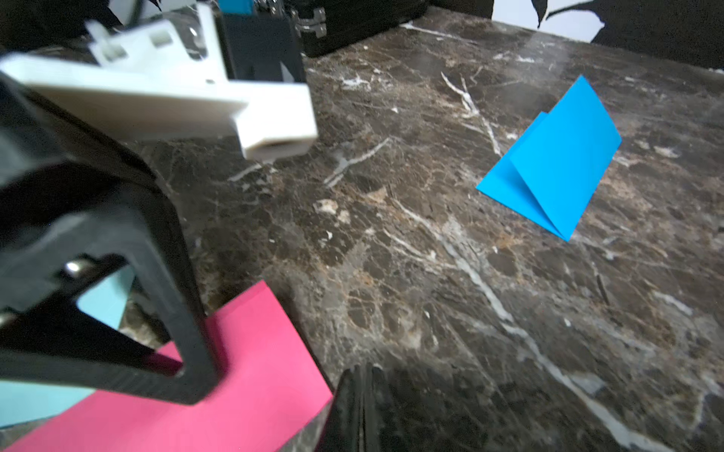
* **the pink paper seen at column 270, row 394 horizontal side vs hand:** left
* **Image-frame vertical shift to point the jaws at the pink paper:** down
